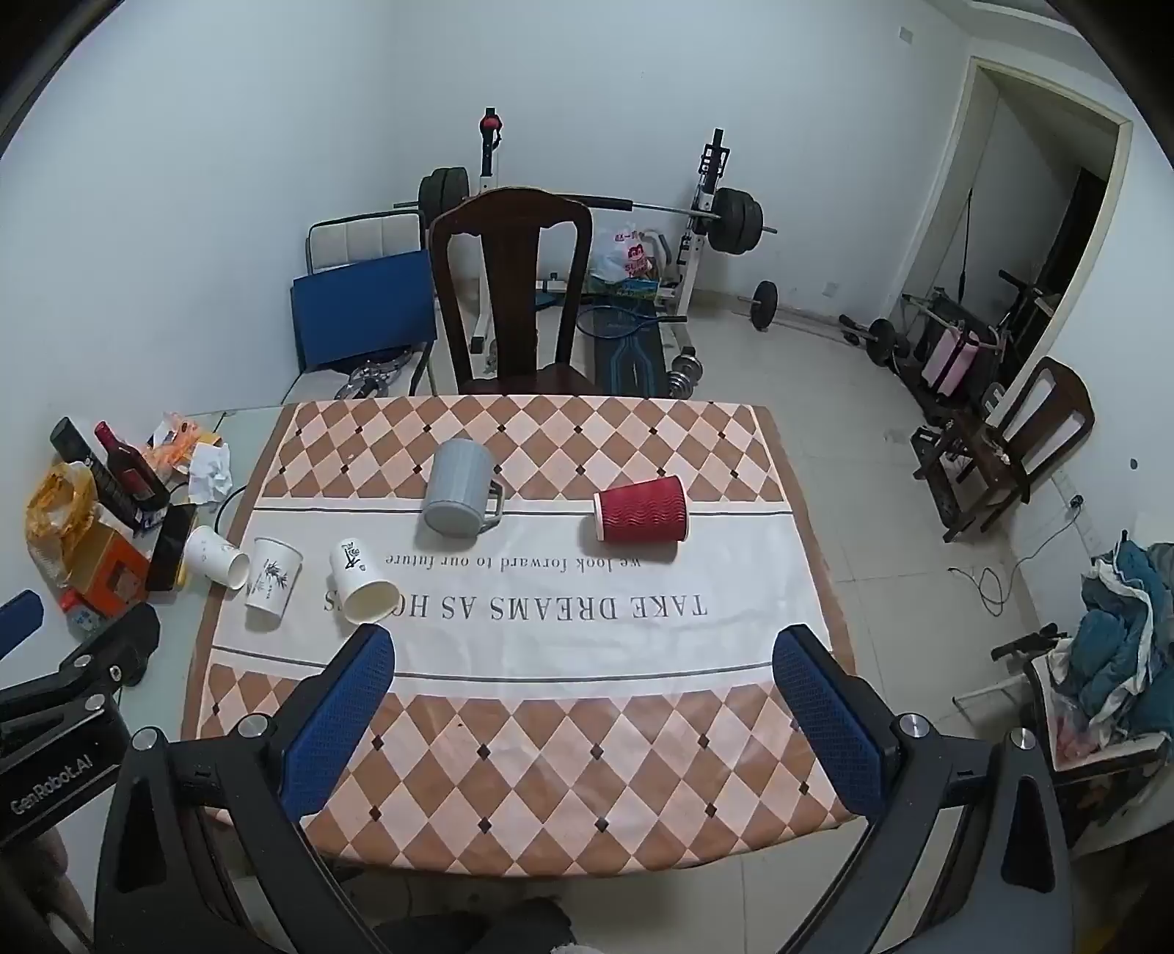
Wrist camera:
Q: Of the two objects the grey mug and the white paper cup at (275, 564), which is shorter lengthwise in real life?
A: white paper cup
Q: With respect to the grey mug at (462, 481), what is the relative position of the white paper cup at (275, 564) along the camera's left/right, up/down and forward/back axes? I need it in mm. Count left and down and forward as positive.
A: +241, +105, -78
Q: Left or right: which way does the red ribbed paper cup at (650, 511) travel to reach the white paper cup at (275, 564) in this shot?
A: left
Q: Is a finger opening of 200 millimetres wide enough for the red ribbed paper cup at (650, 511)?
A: yes
